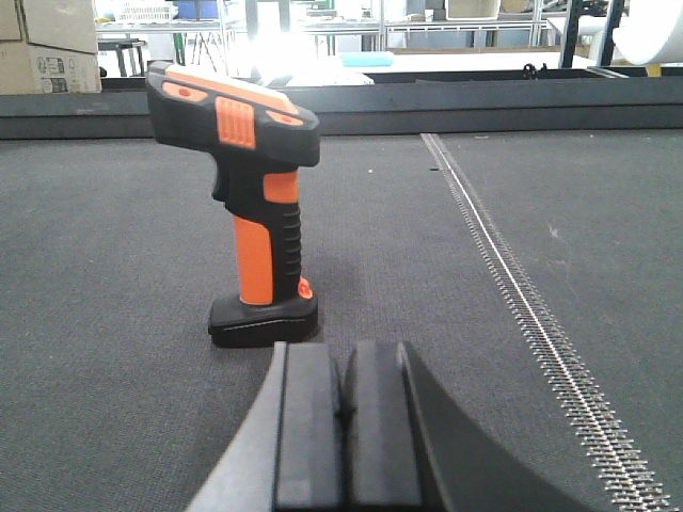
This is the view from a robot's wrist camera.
Query: How far off is pixel column 333, row 473 from whoever took this picture?
Result: About 3.0 in
Query: What depth does the camera see the metal zip-like strip @ column 512, row 289 at?
Result: About 17.0 in
Query: Would you say pixel column 74, row 187 lies more than 40 in from where the camera is?
Result: No
Query: Tell me the distance from the viewpoint to pixel column 621, row 227.
Result: About 21.2 in
Query: Which is more close to camera, pixel column 160, row 368 or pixel column 9, row 37?
Result: Pixel column 160, row 368
Query: Find out if pixel column 22, row 461 is farther than 16 in from the camera
Result: No
